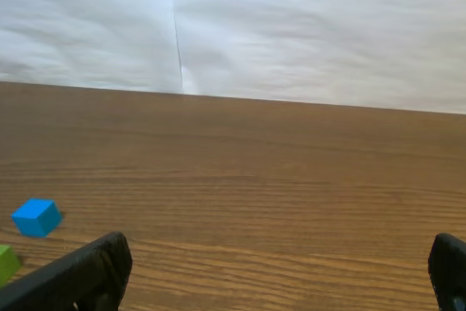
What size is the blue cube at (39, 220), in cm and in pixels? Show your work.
Physical span ~ 3.9 cm
Edge pixels: (25, 202), (49, 232)
Span in the image = sqrt((49 - 25)**2 + (232 - 202)**2) = 38 px
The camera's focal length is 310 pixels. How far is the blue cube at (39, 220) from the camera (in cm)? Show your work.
Depth = focal length * physical span / span in the image = 310 * 3.9 / 38 = 31.8 cm
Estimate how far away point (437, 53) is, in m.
0.562
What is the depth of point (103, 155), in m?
0.442
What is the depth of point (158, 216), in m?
0.345
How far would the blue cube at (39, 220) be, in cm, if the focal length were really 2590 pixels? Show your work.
Depth = focal length * physical span / span in the image = 2590 * 3.9 / 38 = 265.8 cm
